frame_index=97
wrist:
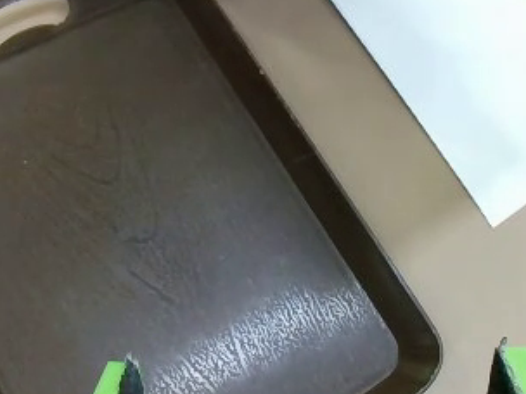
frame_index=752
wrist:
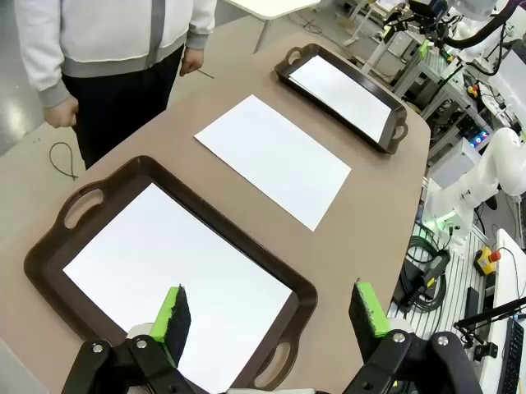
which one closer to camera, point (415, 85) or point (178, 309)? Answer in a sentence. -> The nearer to the camera, of point (415, 85) and point (178, 309), is point (178, 309).
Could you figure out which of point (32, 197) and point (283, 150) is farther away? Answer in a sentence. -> In this photo, of point (32, 197) and point (283, 150), the more distant one is point (32, 197).
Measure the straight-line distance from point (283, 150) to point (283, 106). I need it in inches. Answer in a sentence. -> The Euclidean distance from point (283, 150) to point (283, 106) measures 5.7 inches.
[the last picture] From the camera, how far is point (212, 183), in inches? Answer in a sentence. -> The distance between the camera and point (212, 183) comes out to 20.9 inches.
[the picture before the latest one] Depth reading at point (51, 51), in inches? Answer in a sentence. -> The distance between the camera and point (51, 51) comes out to 18.1 inches.
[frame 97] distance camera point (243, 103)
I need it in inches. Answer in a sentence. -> Seen from the camera, point (243, 103) lies at a depth of 18.4 inches.
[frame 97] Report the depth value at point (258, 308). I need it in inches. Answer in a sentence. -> From the lens, point (258, 308) is about 16.5 inches away.
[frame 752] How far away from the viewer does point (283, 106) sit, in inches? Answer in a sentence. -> From the lens, point (283, 106) is about 27.5 inches away.
